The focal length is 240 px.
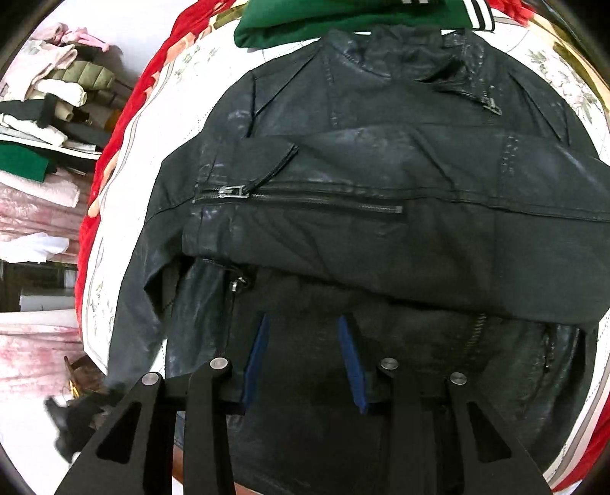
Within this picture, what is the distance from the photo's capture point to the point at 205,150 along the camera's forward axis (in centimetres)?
20.4

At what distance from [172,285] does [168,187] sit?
105 mm

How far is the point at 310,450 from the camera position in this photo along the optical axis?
0.117 m

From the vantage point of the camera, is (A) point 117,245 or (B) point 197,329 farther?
(A) point 117,245

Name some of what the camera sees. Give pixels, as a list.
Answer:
- folded green garment (324,23)

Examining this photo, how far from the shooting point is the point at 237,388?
6.1 cm

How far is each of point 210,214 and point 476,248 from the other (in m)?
0.196

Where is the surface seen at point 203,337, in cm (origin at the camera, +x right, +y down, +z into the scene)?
(-8.7, 6.9, 17.6)

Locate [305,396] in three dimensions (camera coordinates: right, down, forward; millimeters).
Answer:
(0, 90, 129)

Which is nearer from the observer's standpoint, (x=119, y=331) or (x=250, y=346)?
(x=250, y=346)

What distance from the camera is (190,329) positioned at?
0.178 metres

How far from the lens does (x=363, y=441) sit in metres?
0.110

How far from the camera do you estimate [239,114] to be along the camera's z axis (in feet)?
0.667

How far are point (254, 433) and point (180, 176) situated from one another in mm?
249

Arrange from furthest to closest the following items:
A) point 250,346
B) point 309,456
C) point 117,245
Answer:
point 117,245 > point 309,456 > point 250,346

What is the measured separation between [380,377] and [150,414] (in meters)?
0.072

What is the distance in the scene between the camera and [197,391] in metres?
0.055

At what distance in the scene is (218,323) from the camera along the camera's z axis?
0.179 metres
